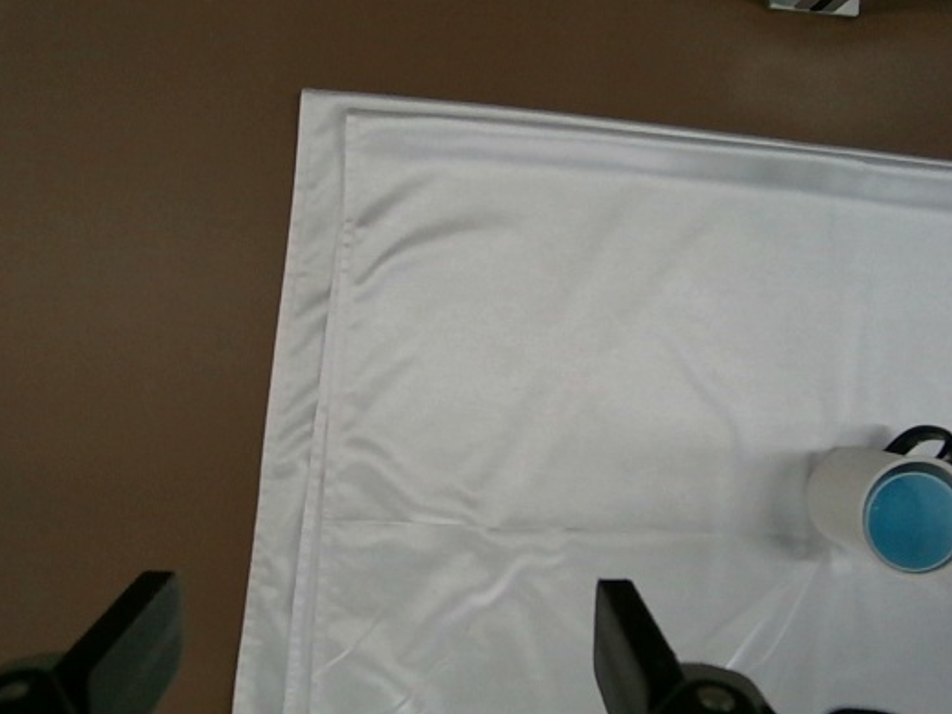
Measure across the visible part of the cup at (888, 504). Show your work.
Actual span ≈ 9.5 cm
Edge pixels: (881, 449), (897, 570)
Apparent span = sqrt((897 - 881)^2 + (570 - 449)^2) = 122 px
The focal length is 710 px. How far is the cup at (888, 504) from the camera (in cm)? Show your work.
Depth = focal length * actual span / apparent span = 710 * 9.5 / 122 = 55.3 cm
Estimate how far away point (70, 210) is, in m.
0.614
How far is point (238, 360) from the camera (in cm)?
61.5
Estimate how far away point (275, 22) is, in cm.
61.8
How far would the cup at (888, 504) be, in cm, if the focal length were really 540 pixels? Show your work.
Depth = focal length * actual span / apparent span = 540 * 9.5 / 122 = 42.0 cm
